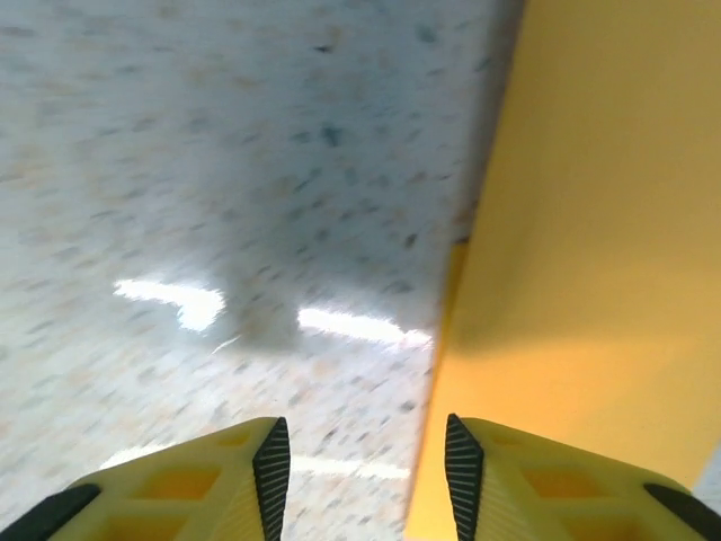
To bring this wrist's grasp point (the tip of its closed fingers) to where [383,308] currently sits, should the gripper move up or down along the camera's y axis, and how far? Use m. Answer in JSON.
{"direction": "up", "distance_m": 0.026}

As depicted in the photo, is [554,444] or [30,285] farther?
[30,285]

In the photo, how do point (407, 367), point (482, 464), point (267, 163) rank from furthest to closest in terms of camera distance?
point (407, 367), point (267, 163), point (482, 464)

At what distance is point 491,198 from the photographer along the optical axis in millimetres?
100

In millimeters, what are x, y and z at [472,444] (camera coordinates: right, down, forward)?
(19, 29, 75)

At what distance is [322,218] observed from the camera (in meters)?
0.10

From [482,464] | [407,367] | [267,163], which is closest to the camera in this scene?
[482,464]

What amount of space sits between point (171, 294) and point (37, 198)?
34mm

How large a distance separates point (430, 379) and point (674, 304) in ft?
0.22

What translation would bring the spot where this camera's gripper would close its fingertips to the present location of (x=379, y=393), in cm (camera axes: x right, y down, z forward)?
(0.3, -0.2, 2.7)

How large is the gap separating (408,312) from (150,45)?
7.9 cm

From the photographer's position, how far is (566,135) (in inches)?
3.74

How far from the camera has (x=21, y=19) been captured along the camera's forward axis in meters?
0.08

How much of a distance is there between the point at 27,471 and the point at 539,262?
149 millimetres

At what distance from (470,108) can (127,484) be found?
9.0 centimetres

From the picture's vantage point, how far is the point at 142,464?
0.07 meters

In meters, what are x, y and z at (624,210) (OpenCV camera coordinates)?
(0.062, -0.015, 0.103)

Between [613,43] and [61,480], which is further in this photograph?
[61,480]

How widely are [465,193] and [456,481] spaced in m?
0.06

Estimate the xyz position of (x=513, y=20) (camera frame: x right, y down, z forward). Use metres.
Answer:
(0.029, -0.050, 0.085)

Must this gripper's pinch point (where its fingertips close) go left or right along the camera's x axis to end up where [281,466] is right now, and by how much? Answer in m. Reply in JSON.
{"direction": "left", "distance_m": 0.017}

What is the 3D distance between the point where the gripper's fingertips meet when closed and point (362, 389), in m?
0.03

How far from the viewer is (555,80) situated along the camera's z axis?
9.0 cm

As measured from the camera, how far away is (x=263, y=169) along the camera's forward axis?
93 millimetres

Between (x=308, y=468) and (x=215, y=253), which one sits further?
(x=308, y=468)

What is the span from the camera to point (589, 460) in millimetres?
69

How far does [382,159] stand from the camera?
94mm
